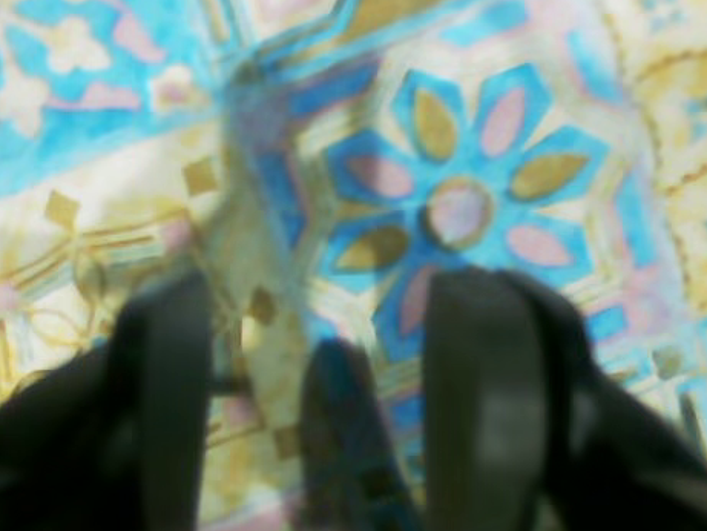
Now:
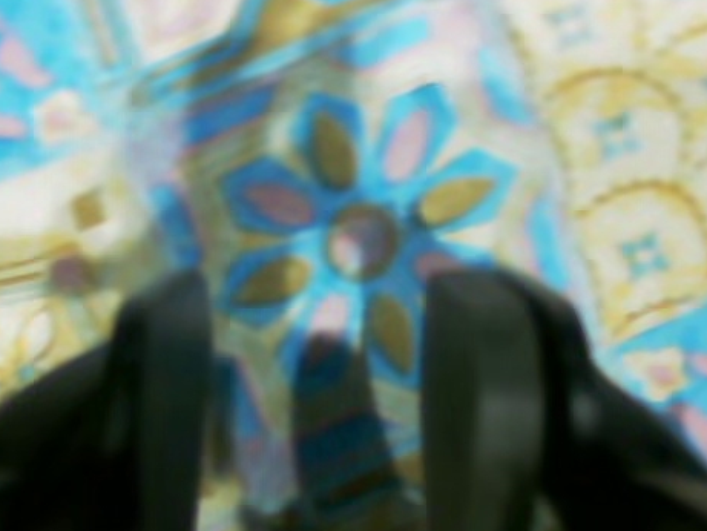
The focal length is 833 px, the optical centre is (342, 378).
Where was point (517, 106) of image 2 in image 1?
[610, 86]
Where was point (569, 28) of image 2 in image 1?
[661, 12]
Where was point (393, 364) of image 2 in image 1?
hidden
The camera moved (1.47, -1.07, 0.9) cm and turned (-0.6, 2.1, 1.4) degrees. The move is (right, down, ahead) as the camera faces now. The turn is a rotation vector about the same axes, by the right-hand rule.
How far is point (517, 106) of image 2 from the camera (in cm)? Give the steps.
In image 1: (610, 86)
Lens distortion: small
Corrected for the turn = (610, 86) rotated by (0.6, -2.1, -1.4) degrees = (570, 73)
Disparity in x = 570 − 517 = 53 px
Pixels from centre = 570 − 342 = 228 px
Depth = (focal length × move right − pixels from centre × move ahead) ÷ disparity = (833 × 1.47 − 228 × 0.9) ÷ 53 = (1224.51 − 205.2) ÷ 53 = 1019.31 ÷ 53 = 19.2 cm
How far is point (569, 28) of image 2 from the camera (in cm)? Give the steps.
In image 1: (661, 12)
Lens distortion: small
Corrected for the turn = (661, 12) rotated by (0.6, -2.1, -1.4) degrees = (619, -1)
Disparity in x = 619 − 569 = 50 px
Pixels from centre = 619 − 342 = 277 px
Depth = (focal length × move right − pixels from centre × move ahead) ÷ disparity = (833 × 1.47 − 277 × 0.9) ÷ 50 = (1224.51 − 249.3) ÷ 50 = 975.21 ÷ 50 = 19.5 cm
